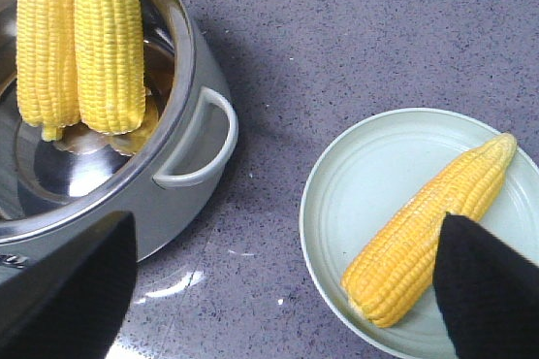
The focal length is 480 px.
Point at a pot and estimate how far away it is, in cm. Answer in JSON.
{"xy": [46, 191], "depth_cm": 40.7}
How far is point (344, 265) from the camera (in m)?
0.38
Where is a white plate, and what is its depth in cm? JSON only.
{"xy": [378, 163], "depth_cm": 41.1}
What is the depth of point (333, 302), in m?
0.35
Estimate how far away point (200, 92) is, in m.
0.33
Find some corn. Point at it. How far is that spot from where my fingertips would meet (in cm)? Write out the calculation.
Where the fingertips would meet: at (291, 249), depth ≈ 12.0 cm
Corn: at (389, 277), depth ≈ 33.4 cm
Forward = object depth - fingertip depth = 33.4 - 12.0 = 21.4 cm
Right of the fingertips ≈ 6.7 cm
Down from the fingertips ≈ 7.2 cm
Distance = √(forward² + right² + down²) = √(21.4² + 6.7² + 7.2²) = 23.6 cm
